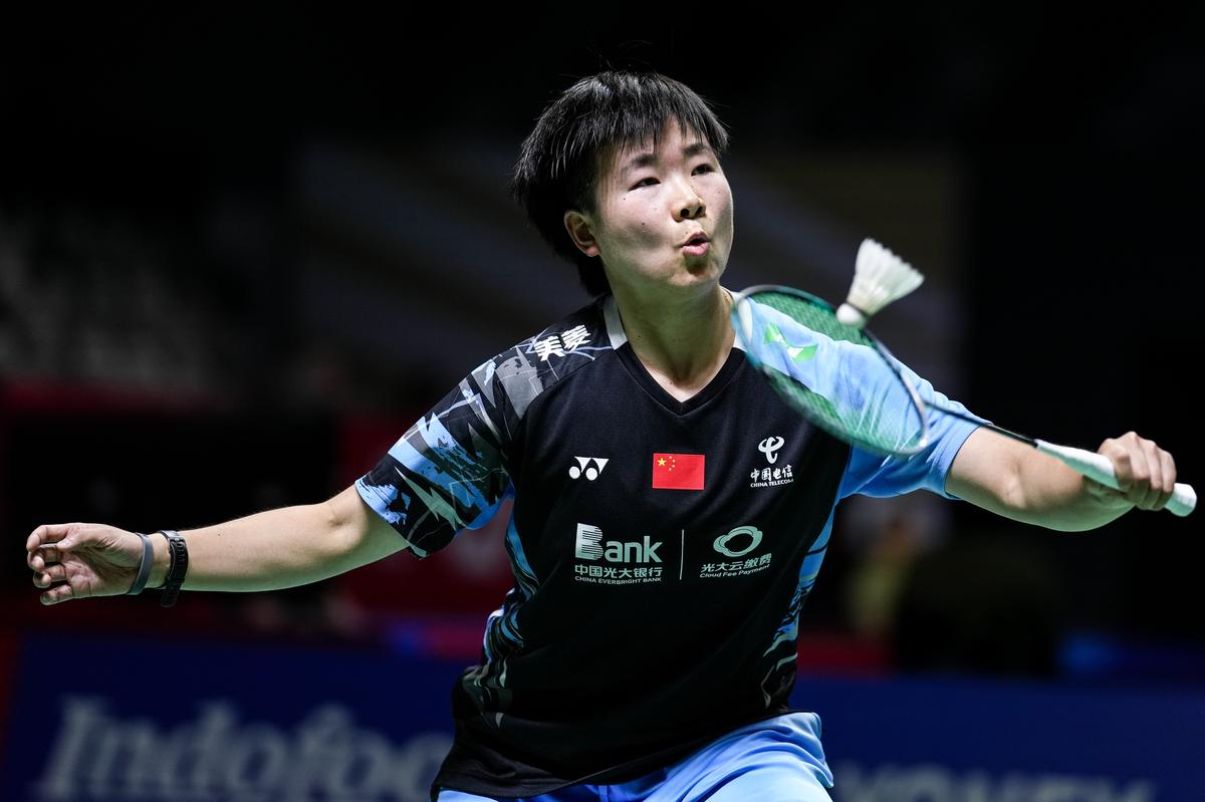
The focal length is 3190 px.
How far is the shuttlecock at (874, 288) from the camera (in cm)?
480.5
